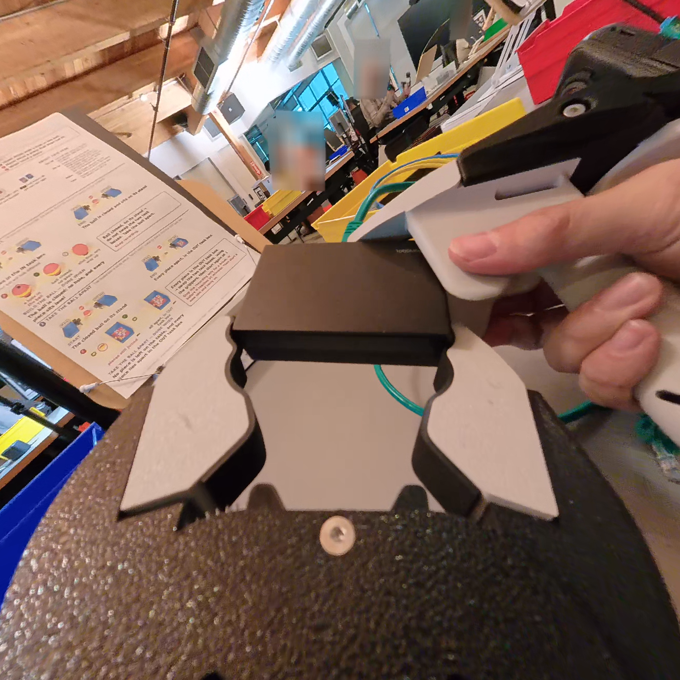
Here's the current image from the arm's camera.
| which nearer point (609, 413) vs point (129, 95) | Point (609, 413) |
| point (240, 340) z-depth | 11.6 cm |
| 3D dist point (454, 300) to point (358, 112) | 407.9 cm |
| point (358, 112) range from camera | 328.6 cm |
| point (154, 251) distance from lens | 43.1 cm |
